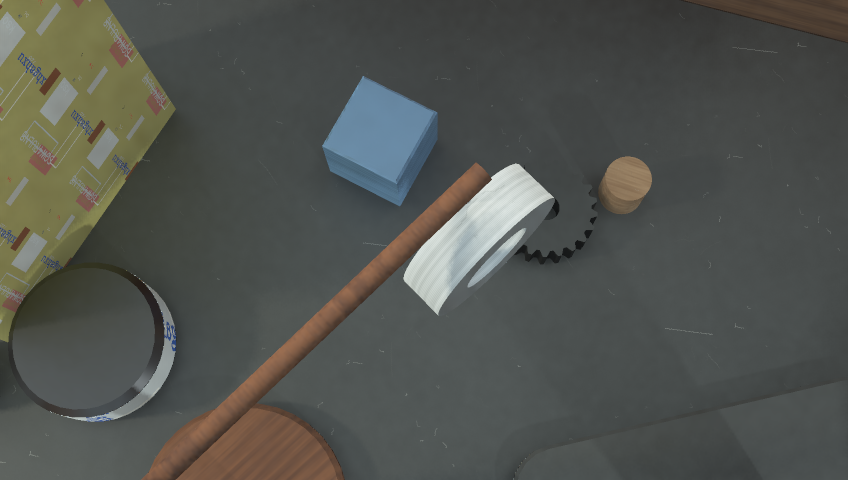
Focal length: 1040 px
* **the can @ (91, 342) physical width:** 9 centimeters.
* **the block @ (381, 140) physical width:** 6 centimeters.
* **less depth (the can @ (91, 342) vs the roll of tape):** The roll of tape.
